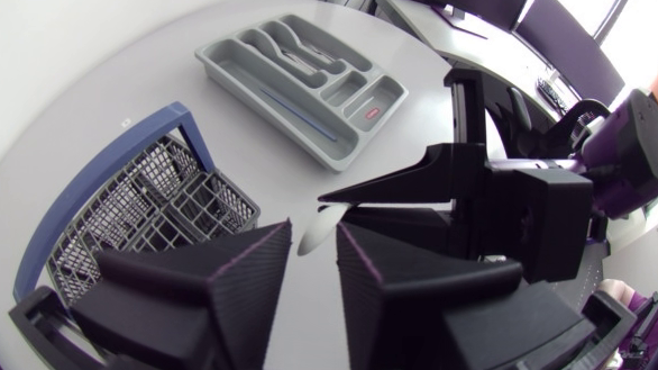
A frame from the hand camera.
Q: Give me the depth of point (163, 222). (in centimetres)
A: 19.0 centimetres
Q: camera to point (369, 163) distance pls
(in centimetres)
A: 43.0 centimetres
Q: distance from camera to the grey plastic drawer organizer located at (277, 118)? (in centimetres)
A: 36.9 centimetres
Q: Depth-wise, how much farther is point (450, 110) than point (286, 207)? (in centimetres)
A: 21.6 centimetres
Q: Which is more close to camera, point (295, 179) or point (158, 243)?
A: point (158, 243)
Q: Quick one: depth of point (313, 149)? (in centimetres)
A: 36.9 centimetres
